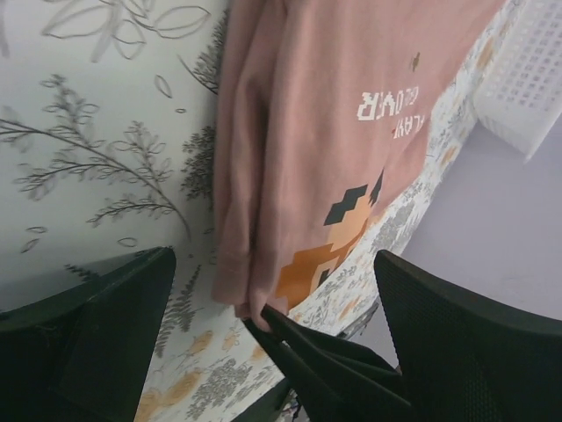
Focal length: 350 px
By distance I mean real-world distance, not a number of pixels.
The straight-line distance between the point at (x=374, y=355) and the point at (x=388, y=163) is 126 mm.
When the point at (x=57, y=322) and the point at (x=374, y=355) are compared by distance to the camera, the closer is the point at (x=57, y=322).
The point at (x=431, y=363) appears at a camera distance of 94 mm.
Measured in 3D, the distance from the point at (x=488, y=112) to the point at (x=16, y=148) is 553 mm.
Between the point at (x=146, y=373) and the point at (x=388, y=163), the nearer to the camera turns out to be the point at (x=146, y=373).
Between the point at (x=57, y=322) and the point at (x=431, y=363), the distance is 94 mm.
